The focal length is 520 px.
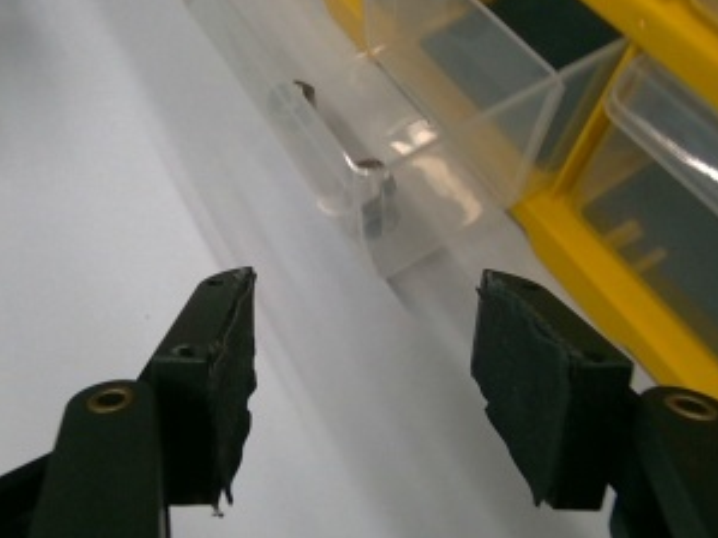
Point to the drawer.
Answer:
[346,162]

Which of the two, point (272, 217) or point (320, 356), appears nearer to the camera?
point (320, 356)

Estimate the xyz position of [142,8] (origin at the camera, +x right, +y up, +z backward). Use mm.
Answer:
(-141, 170, -328)

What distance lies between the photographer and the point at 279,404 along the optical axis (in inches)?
8.70

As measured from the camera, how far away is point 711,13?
154 millimetres

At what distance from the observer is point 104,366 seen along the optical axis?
23.2 cm

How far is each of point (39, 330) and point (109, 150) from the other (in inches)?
4.20

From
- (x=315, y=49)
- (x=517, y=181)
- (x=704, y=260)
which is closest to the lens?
(x=704, y=260)

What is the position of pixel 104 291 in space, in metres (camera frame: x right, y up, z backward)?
(-0.126, -0.011, -0.247)

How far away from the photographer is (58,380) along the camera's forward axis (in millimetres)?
231

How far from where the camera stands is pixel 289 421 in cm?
21.8

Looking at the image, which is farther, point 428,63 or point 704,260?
point 428,63

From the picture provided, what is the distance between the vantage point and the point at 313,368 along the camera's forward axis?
0.744ft

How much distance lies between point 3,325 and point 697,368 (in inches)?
11.89

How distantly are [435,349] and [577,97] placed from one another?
0.364 feet

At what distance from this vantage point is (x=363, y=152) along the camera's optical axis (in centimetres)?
27.0

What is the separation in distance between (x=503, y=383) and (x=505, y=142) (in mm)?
126

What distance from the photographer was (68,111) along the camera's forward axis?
29.6 cm
